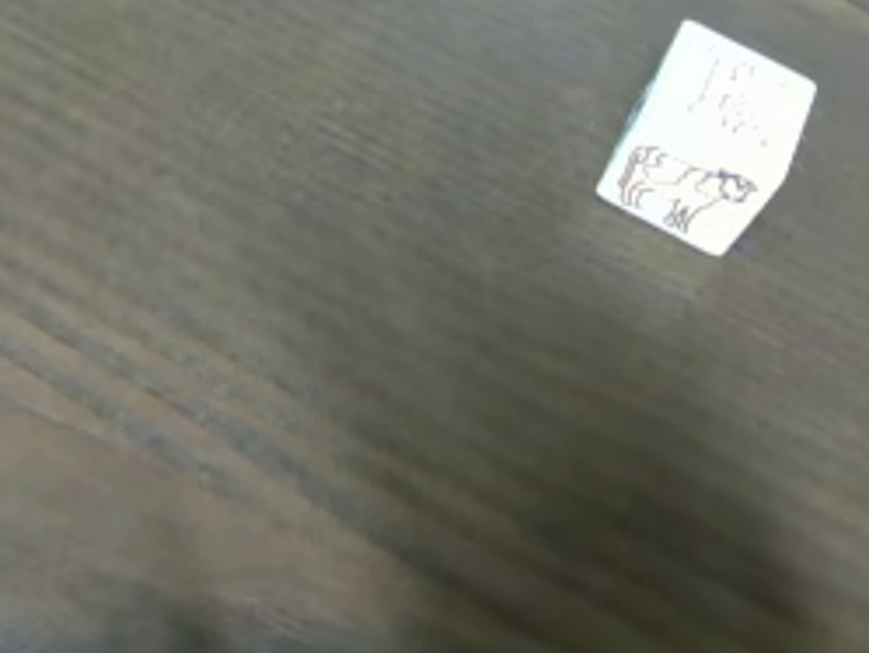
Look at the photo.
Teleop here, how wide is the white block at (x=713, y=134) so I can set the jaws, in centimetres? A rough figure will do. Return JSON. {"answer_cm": 3}
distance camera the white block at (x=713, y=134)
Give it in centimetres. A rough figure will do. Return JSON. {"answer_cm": 22}
